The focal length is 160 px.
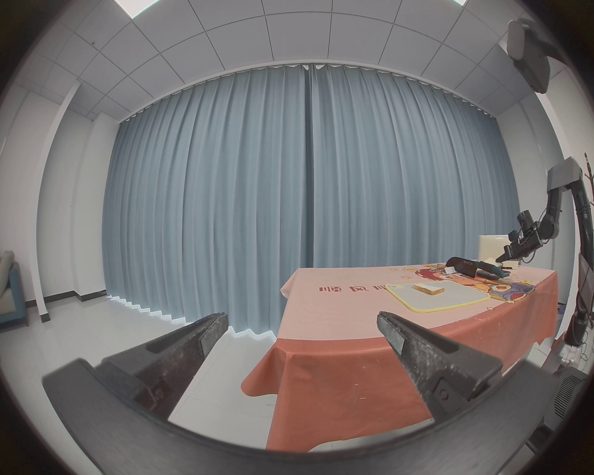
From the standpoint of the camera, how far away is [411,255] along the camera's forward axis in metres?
1.241

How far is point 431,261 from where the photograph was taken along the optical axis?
1236 millimetres

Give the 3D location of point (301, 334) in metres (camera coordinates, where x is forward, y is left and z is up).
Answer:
(0.234, -0.006, -0.154)

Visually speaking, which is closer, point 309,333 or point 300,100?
point 309,333

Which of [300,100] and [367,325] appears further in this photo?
[300,100]

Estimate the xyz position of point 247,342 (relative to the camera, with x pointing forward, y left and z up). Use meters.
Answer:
(1.229, 0.431, -0.912)

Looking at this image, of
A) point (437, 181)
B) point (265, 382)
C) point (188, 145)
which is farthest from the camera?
point (188, 145)

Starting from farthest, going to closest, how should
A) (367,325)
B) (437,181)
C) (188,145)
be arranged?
(188,145) → (437,181) → (367,325)

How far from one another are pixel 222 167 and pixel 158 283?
1.391 meters

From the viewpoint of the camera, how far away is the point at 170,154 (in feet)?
4.408

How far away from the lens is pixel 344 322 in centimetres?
26.7

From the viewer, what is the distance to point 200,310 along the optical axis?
4.498 ft

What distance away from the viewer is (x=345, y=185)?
1.268 metres

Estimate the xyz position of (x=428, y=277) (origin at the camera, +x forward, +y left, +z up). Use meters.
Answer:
(0.497, -0.493, -0.150)

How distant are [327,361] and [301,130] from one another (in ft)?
5.060

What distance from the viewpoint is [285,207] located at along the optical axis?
1.278 meters

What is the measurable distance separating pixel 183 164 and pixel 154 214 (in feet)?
2.013

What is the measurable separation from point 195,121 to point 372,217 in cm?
203.9

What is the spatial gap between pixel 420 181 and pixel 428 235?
1.641ft

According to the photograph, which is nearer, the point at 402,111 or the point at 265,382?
the point at 265,382

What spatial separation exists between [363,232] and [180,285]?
178.9 cm

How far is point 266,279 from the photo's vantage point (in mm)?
1315

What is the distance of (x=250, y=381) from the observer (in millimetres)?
202
